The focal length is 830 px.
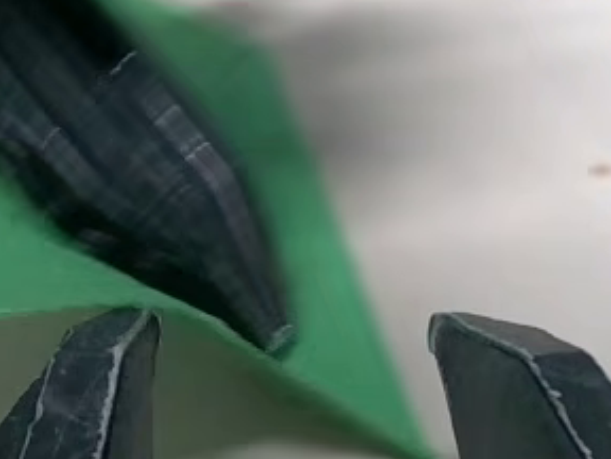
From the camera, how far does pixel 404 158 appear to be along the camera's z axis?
178 mm

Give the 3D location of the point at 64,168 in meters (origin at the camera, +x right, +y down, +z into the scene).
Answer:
(-0.037, -0.009, 0.126)

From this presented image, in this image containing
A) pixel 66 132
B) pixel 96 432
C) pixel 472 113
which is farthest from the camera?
pixel 472 113

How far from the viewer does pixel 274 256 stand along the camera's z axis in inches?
5.41

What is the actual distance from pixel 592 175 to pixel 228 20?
90 millimetres

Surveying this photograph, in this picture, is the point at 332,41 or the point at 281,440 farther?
the point at 332,41

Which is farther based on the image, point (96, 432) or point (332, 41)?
point (332, 41)

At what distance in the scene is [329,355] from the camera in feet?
0.456

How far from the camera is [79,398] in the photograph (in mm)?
71

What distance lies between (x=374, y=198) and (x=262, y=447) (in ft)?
0.196

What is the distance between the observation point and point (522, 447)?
7.8cm

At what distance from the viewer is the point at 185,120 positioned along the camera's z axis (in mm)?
133

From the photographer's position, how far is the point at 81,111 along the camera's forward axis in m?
0.127

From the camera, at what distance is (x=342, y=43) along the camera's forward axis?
0.198 m

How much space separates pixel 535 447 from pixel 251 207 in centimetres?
7.1

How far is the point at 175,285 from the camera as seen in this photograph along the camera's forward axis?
0.132m

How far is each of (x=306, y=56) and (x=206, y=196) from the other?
7.2 centimetres

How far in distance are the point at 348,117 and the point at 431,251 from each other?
0.037 metres

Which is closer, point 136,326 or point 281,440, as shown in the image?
point 136,326

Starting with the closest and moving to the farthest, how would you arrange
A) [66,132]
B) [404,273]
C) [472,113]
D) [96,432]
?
1. [96,432]
2. [66,132]
3. [404,273]
4. [472,113]

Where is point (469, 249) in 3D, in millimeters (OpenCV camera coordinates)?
(32, 4, 165)

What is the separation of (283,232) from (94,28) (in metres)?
0.050

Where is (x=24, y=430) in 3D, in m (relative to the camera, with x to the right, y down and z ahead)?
(-0.024, 0.017, 0.068)
